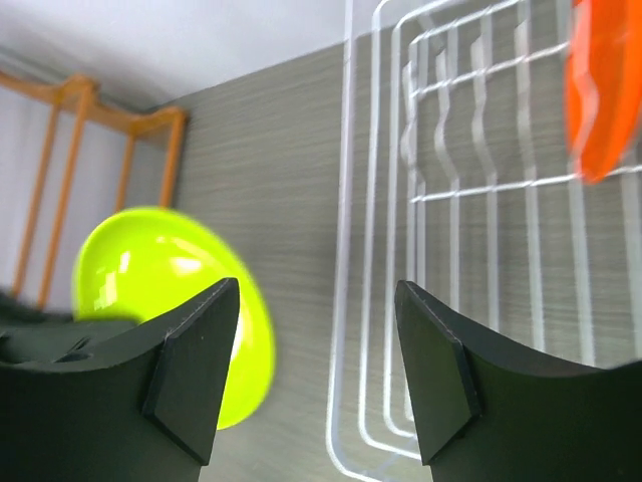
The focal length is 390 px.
### Is distance camera to the point at (485,444) smaller than 5.4 inches? (Y/N)
Y

### Checking: how far is the point at (349,345) from my camera right now? No need to be exact. Say it as you would aloud.
Sixteen inches

### Kindly provide the distance between the point at (327,439) and the point at (135,262). No need to be exact. Say it as you would aloud.
Ten inches

### Which one is closer up, the point at (158,158) or the point at (135,262)?
The point at (135,262)

### Can you tell if the point at (327,439) is closer to the camera than the point at (501,329)? (Y/N)
N

